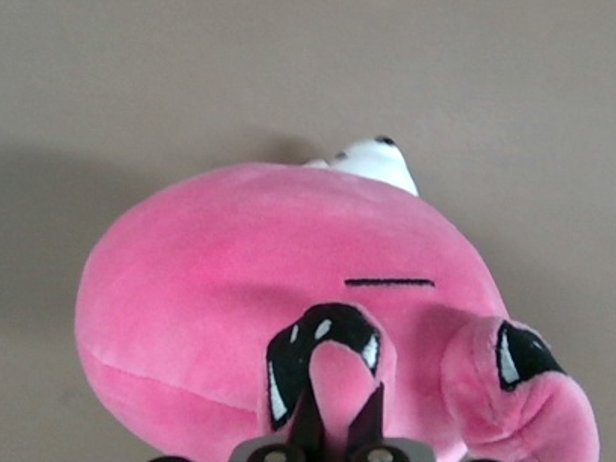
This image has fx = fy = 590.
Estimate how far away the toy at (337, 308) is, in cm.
20.1
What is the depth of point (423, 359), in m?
0.196
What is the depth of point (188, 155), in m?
0.552
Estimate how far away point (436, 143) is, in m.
0.643
